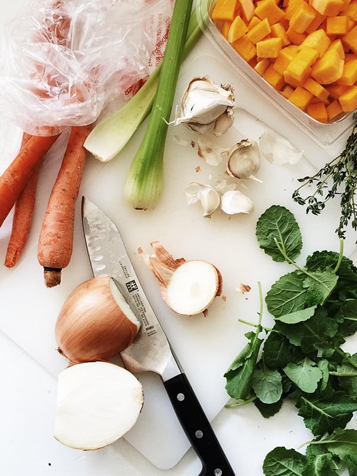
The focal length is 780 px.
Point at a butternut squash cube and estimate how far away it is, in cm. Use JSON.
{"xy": [317, 41], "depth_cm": 68.1}
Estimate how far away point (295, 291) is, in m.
0.696
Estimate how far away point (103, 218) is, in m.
0.702
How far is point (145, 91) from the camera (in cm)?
71.6
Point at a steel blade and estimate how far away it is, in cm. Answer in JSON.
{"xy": [131, 291], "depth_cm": 69.8}
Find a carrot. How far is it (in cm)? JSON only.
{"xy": [62, 210], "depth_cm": 69.3}
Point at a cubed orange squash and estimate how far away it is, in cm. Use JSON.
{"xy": [301, 64], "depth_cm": 68.0}
